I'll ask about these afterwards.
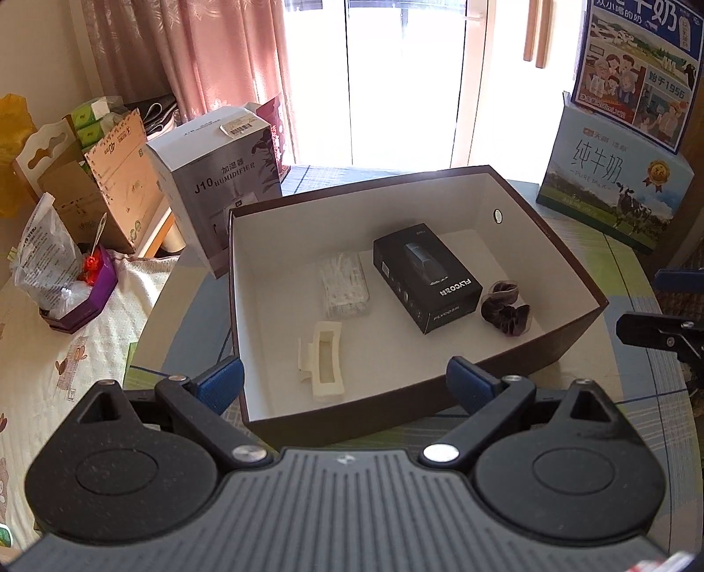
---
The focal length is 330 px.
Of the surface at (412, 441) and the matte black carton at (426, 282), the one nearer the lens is the surface at (412, 441).
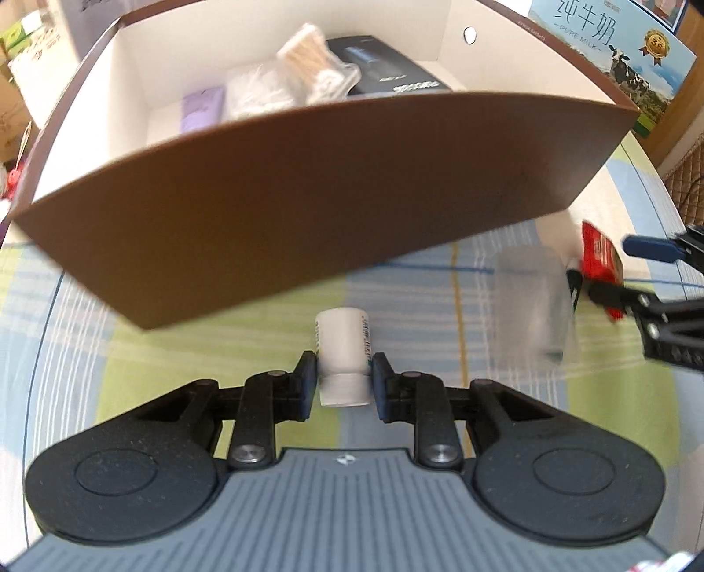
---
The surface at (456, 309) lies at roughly 19.3 cm from the camera.
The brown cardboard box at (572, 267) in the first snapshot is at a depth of 29.0 cm.
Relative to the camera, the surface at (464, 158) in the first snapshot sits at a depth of 161.6 cm.
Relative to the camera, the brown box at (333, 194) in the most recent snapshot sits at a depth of 12.4 cm.
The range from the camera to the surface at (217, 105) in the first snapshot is 126.5 cm.
